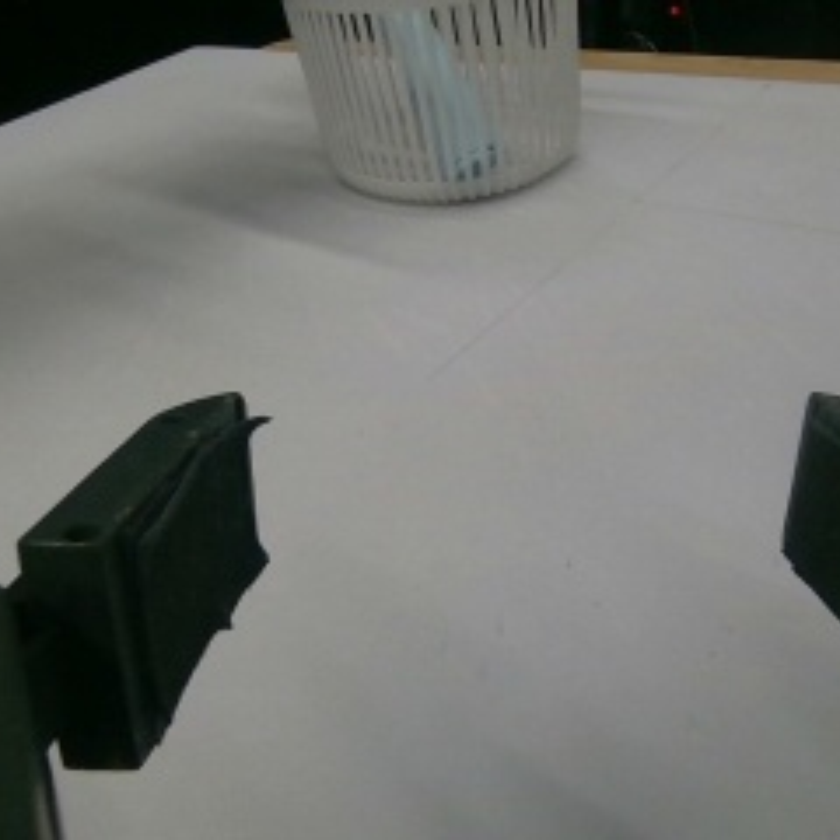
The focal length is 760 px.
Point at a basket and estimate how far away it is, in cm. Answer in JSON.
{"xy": [442, 78], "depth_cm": 29.3}
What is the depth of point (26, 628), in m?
0.066
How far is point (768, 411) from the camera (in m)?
0.205
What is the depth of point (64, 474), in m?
0.230
